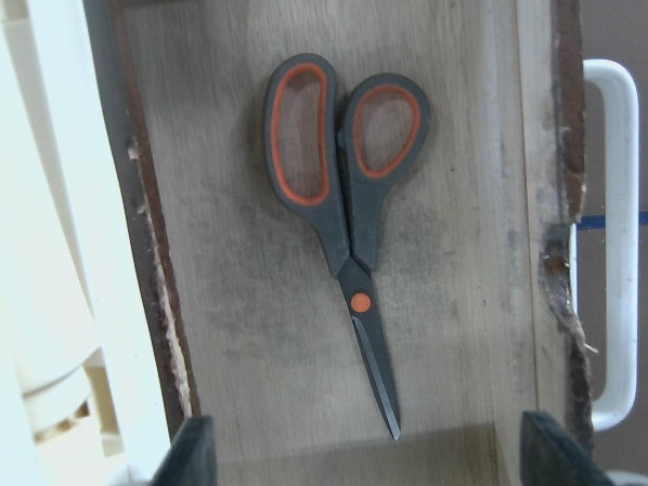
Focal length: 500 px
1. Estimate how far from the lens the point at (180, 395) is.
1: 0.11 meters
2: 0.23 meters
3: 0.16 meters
3
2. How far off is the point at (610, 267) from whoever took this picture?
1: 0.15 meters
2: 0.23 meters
2
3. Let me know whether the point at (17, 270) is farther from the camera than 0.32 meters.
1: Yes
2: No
2
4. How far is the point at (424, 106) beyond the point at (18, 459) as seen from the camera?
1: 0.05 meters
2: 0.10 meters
2
